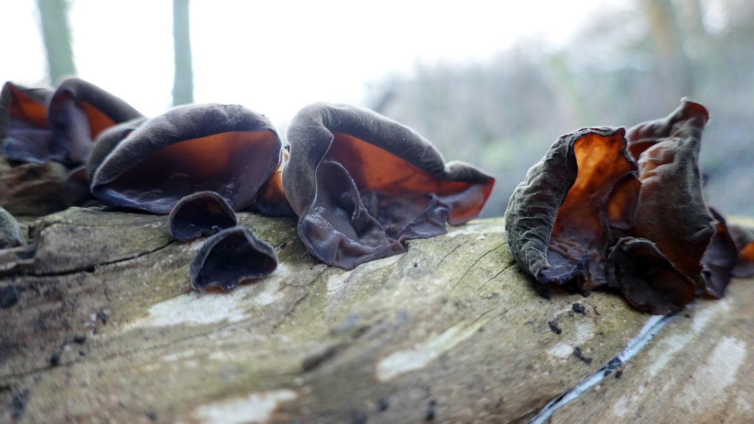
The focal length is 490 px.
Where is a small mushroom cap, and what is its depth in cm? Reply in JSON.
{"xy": [371, 184], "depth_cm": 13.3}
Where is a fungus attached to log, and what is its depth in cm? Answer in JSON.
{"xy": [621, 213], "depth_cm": 11.6}
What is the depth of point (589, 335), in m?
0.101
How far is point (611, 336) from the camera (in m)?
0.104
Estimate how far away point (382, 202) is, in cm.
13.4
